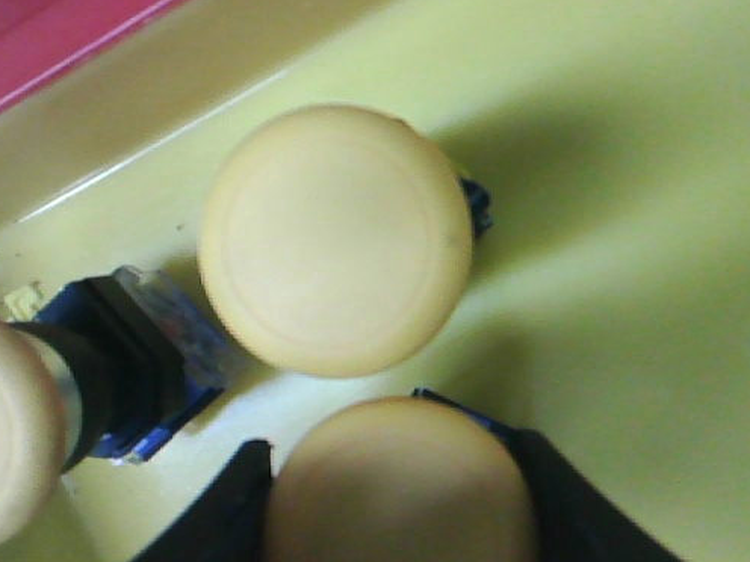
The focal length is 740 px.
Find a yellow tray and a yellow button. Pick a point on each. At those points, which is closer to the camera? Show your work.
Yellow tray: at (660, 108), depth ≈ 17.0 cm
Yellow button: at (334, 247), depth ≈ 10.3 cm
Comparison: 10.3 < 17.0
Answer: yellow button
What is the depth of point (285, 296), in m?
0.104
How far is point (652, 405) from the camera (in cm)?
17.4
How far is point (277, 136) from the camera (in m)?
0.103
